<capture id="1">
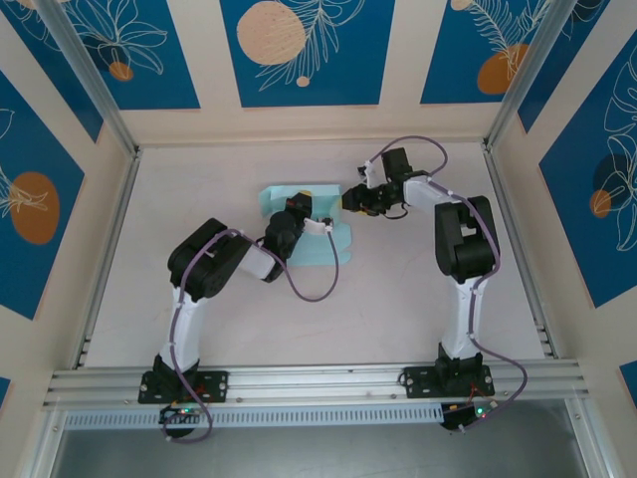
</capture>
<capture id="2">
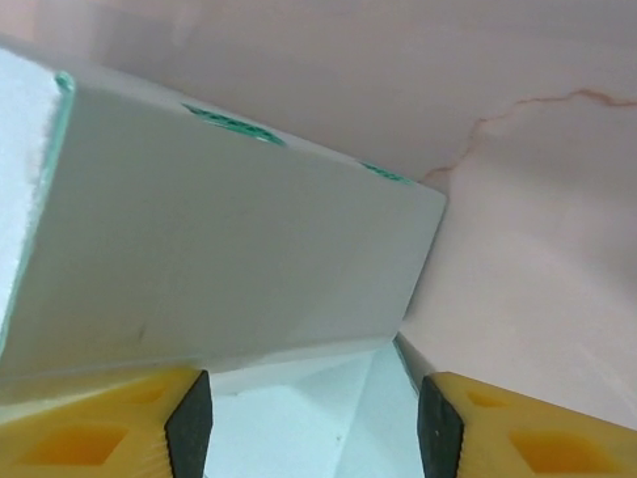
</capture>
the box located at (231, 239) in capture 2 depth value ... 87 mm.
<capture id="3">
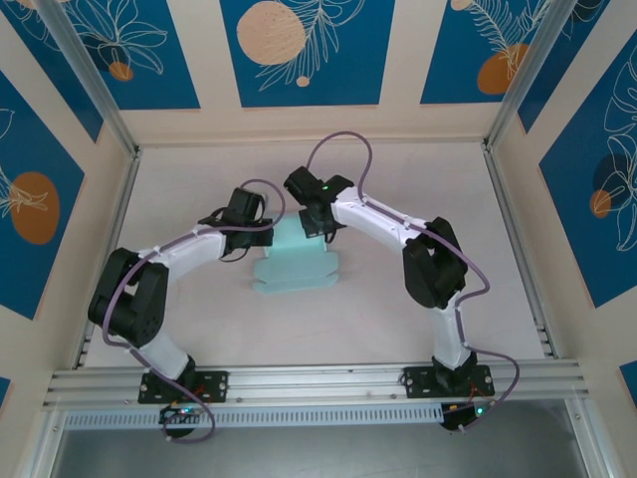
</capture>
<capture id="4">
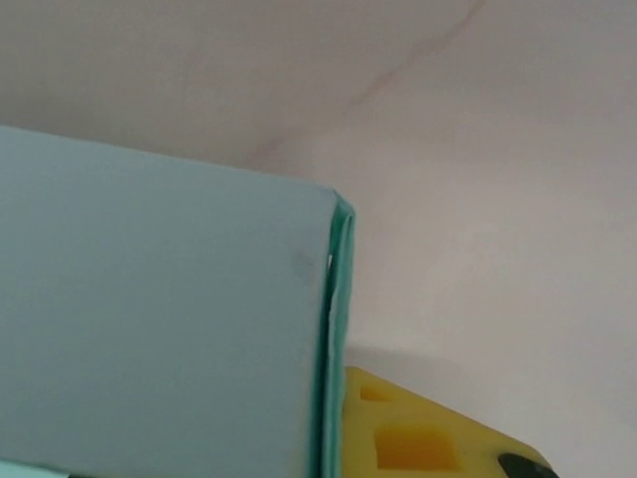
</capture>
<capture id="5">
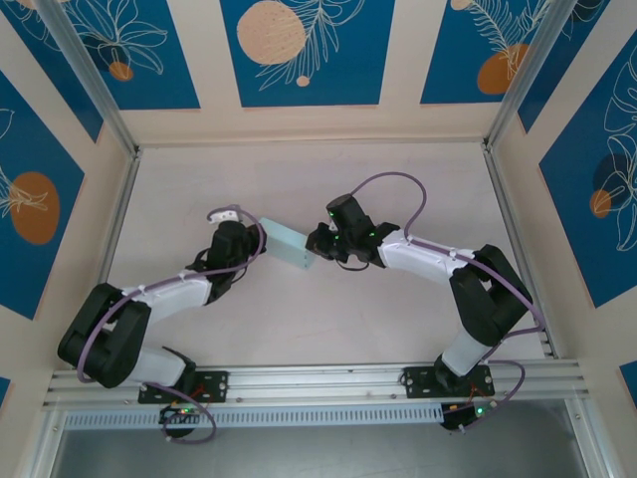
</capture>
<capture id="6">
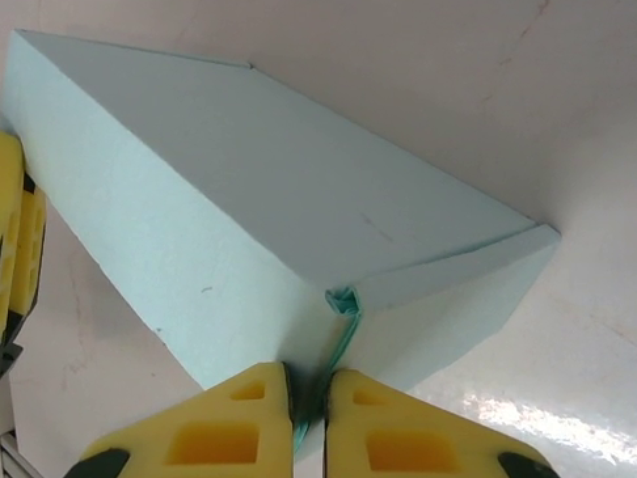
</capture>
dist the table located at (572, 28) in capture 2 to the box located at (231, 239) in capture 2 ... 89 mm.
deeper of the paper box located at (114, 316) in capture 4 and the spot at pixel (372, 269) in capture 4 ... The spot at pixel (372, 269) in capture 4.
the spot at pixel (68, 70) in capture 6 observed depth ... 139 mm.
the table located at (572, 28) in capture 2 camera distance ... 113 mm.
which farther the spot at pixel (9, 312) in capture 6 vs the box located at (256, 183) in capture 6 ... The spot at pixel (9, 312) in capture 6.
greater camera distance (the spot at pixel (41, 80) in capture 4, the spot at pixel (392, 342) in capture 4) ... The spot at pixel (392, 342) in capture 4.
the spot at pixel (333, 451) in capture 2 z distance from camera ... 168 mm.
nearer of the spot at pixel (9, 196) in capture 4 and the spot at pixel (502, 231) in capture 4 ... The spot at pixel (9, 196) in capture 4.
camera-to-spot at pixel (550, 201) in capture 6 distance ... 154 mm.
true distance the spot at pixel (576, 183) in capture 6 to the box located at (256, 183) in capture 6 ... 95 mm.
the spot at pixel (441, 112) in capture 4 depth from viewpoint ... 177 mm.
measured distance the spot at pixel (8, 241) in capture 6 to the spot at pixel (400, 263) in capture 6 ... 119 mm.
